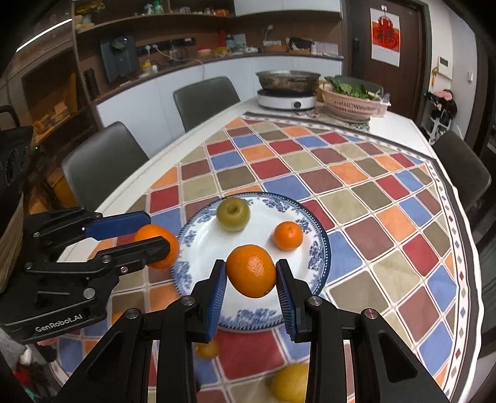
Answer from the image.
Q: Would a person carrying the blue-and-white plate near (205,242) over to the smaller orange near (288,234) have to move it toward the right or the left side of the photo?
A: right
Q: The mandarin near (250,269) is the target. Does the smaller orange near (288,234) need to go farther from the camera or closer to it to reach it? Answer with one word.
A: closer
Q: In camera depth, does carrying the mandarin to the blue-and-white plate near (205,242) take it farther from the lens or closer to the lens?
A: farther
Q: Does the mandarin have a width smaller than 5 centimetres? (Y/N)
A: Y
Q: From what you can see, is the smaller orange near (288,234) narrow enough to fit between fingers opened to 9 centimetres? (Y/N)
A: Y
